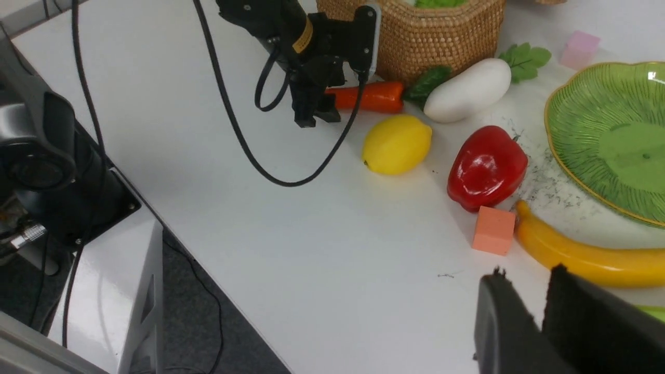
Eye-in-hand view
Would the test x < width / 2 evaluate to true for the banana?
no
If the banana and the lemon traded places, would the banana then be on the right or left of the lemon in the photo?
left
